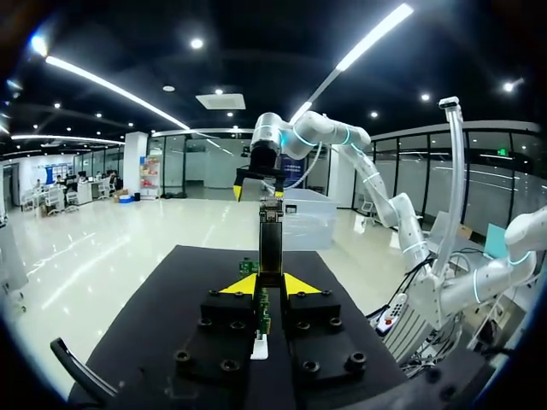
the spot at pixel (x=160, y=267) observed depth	2 feet
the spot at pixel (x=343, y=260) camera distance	8 feet
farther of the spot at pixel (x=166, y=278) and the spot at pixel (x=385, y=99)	the spot at pixel (x=385, y=99)
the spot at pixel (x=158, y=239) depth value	8 feet
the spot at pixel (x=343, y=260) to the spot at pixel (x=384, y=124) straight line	12 feet
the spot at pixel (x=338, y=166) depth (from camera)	17 feet
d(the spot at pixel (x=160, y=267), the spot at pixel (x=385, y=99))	13 feet
